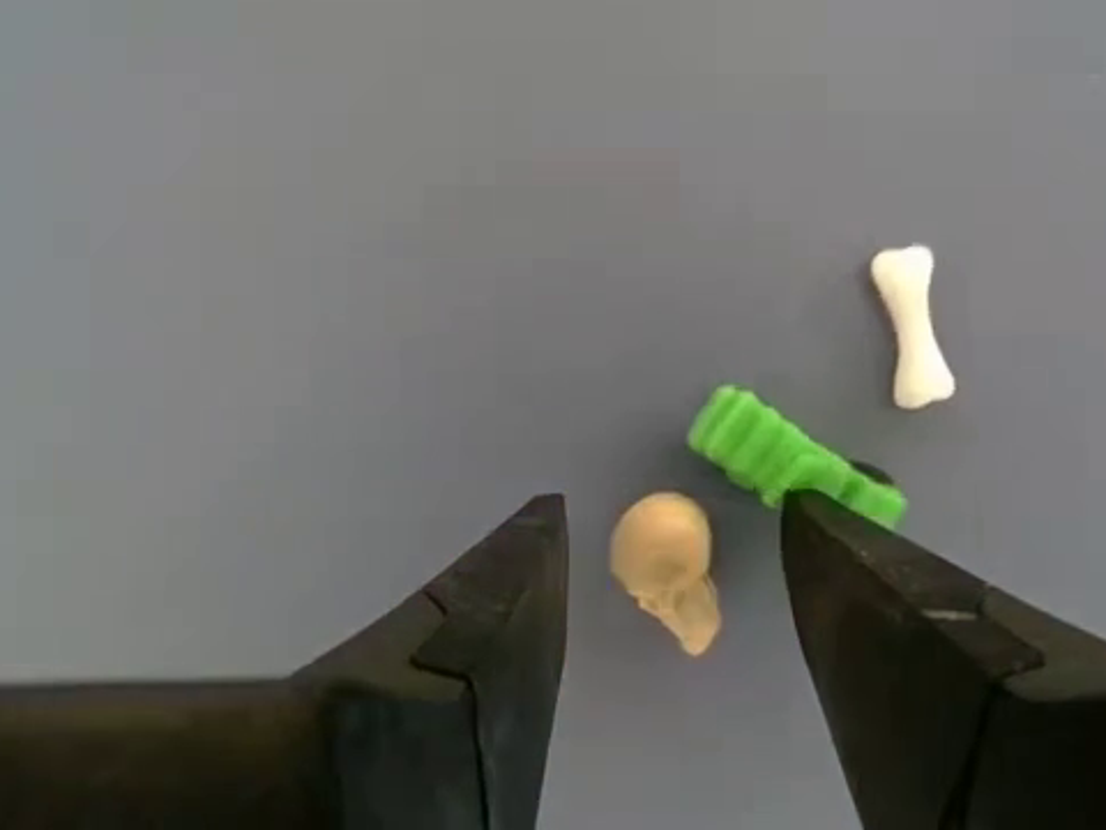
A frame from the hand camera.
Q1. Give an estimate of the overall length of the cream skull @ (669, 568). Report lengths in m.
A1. 0.020 meters

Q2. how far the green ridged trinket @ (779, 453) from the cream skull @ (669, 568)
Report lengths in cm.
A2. 2.3 centimeters

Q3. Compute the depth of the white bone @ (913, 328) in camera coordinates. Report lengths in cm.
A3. 12.0 centimeters

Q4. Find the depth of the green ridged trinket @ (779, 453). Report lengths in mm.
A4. 110 millimeters

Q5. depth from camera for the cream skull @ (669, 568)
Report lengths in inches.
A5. 4.4 inches

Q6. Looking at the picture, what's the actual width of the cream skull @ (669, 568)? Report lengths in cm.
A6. 1.4 centimeters

